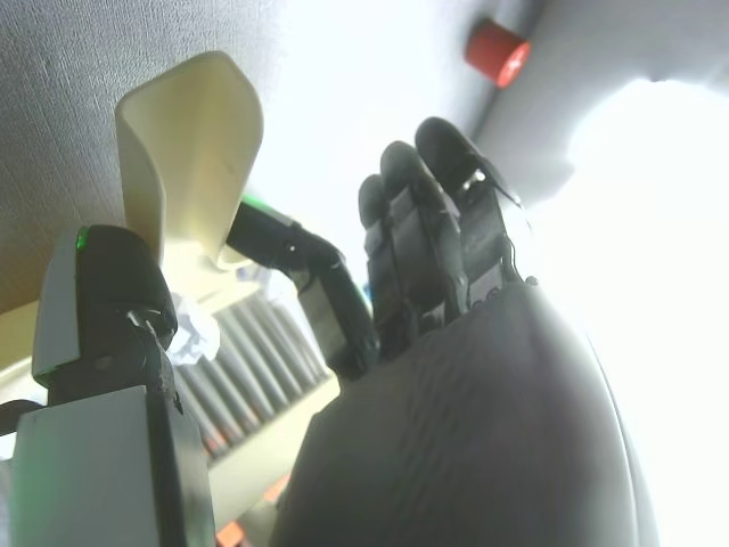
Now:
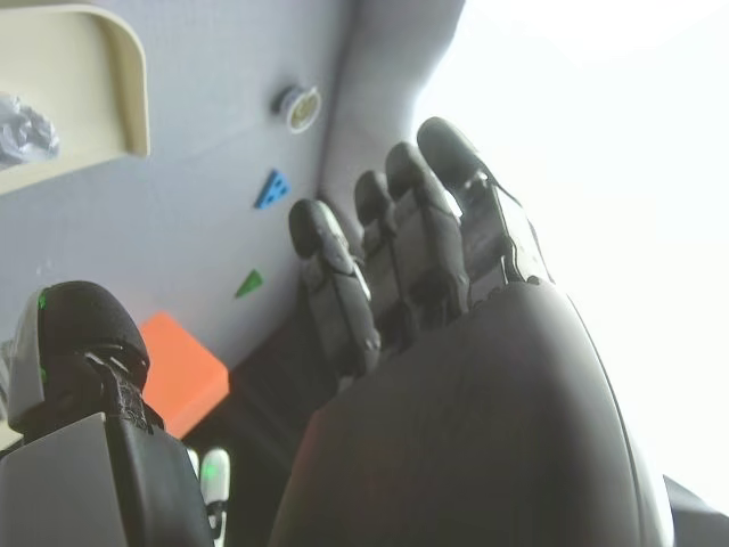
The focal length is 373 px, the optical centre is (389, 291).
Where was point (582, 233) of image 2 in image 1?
[663, 370]
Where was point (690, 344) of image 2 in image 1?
out of view
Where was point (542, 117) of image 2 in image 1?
[632, 270]
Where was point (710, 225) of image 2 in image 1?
out of view
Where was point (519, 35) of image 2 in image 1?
[619, 207]
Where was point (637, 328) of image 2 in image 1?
[714, 466]
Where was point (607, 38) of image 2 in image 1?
[707, 223]
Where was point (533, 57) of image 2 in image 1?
[630, 225]
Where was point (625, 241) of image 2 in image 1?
[708, 384]
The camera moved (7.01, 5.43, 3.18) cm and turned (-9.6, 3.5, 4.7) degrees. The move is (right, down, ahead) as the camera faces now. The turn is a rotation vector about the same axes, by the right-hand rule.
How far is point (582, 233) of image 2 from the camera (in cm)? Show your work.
Same point in image 1: (663, 370)
Lens distortion: small
Corrected for the turn = (663, 370) rotated by (9.6, -3.5, -4.7) degrees = (628, 284)
Disparity in y = 284 - 233 = 51 px
Pixels from centre = 284 - 291 = -7 px
Depth = (focal length * move down - pixels from centre * move ahead) / disparity = (373 * 5.43 - (-7) * 3.18) / 51 = (2025.39 - (-22.26)) / 51 = 2047.65 / 51 = 40.1 cm
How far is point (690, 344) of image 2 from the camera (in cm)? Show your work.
Same point in image 1: out of view, so can't triangulate
Depth by eye ≈ 43.0 cm
